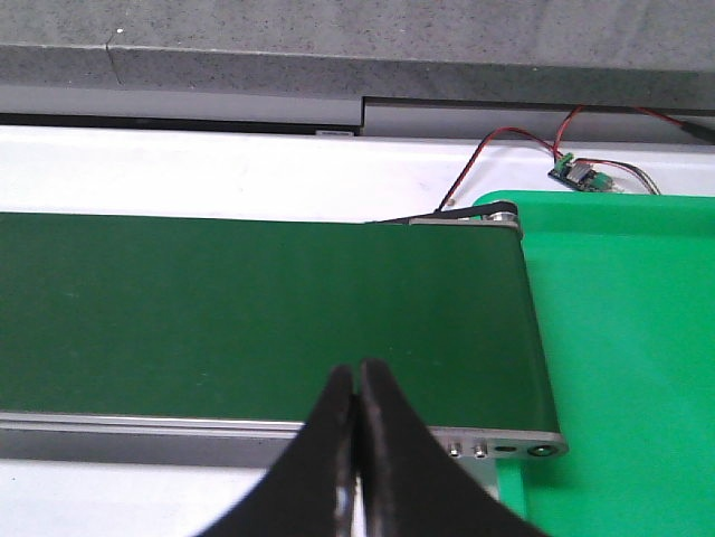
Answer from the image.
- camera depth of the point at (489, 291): 351 mm.
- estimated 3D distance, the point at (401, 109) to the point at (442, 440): 347 mm.
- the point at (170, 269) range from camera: 361 mm.
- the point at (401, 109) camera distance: 541 mm.
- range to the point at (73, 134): 556 mm.
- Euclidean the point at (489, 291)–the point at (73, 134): 445 mm.
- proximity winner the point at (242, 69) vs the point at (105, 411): The point at (105, 411).
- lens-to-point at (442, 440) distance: 290 mm.
